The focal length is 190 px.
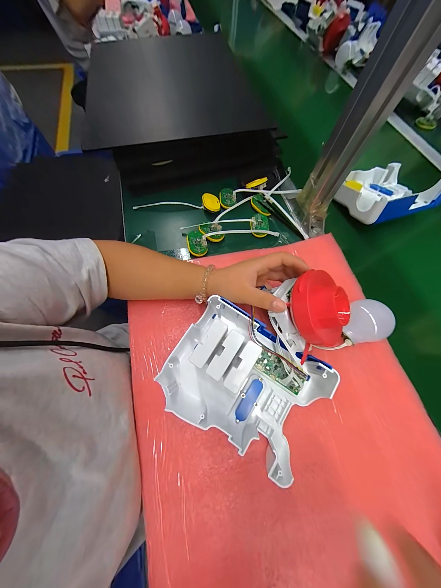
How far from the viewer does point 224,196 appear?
1.284 feet

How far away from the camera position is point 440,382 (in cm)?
71.4

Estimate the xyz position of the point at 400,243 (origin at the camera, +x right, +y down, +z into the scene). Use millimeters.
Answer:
(610, -172, 628)

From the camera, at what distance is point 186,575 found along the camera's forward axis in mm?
193

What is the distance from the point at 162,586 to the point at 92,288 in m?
0.330

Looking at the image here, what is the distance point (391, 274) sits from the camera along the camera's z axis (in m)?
0.818

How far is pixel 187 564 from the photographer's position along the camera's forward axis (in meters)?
0.196

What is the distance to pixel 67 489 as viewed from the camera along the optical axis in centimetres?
15.7

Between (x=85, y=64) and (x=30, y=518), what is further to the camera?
(x=85, y=64)

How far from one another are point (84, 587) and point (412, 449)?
0.361 meters

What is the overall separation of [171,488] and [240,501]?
3.21 inches

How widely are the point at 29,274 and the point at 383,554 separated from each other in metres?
0.352

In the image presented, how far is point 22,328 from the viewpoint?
181 mm

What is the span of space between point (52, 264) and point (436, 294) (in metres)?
1.184

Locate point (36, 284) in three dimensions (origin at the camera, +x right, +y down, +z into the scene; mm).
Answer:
(-195, -10, 197)

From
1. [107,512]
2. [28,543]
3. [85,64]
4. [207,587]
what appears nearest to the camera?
[28,543]

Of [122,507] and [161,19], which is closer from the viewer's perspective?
[122,507]

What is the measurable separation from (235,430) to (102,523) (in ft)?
0.462

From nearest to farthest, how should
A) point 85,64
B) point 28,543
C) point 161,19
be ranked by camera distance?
1. point 28,543
2. point 161,19
3. point 85,64

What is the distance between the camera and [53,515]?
0.476 ft

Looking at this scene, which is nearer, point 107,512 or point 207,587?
point 107,512

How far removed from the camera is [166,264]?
273 mm

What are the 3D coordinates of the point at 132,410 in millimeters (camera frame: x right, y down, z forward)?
(-112, 149, 237)
